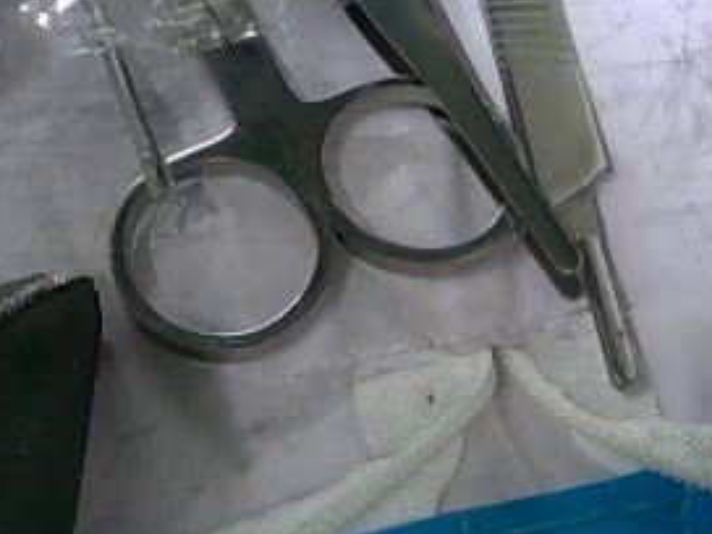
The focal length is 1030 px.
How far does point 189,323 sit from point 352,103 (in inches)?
1.35

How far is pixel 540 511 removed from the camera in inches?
3.62

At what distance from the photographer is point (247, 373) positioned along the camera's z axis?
0.329 ft

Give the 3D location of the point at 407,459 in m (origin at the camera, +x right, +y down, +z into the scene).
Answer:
(0.005, 0.017, 0.094)

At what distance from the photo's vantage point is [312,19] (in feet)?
0.428

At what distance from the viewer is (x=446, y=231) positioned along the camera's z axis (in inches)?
4.32

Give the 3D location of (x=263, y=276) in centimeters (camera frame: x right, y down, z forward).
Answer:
(-1.0, 0.1, 10.7)

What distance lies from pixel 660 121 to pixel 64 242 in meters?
0.068

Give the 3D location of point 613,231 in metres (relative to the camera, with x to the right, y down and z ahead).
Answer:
(0.027, -0.004, 0.109)

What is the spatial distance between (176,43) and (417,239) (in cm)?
4.2

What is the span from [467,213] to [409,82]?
0.79 inches

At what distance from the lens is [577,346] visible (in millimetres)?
101

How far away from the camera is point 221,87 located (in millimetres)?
122

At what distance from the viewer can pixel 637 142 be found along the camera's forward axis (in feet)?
0.381

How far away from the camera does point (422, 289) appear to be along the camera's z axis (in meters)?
0.106

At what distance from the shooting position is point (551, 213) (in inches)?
4.33

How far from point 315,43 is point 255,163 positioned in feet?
0.070
